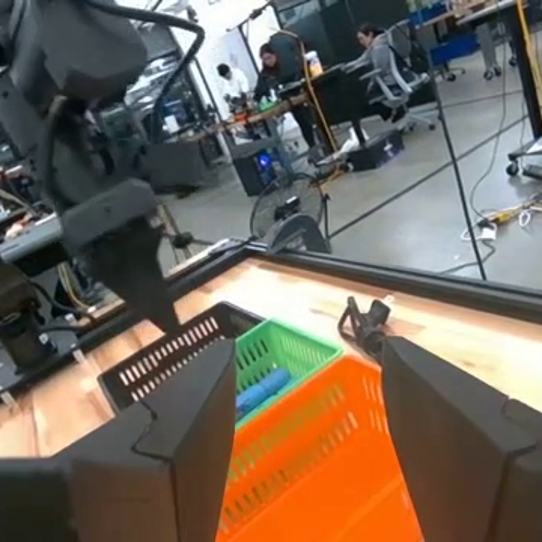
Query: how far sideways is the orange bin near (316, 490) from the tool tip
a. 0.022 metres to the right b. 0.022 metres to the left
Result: a
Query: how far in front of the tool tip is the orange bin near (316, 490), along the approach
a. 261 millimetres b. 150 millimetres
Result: b
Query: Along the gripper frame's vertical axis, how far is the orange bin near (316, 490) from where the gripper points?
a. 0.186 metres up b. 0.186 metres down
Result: b
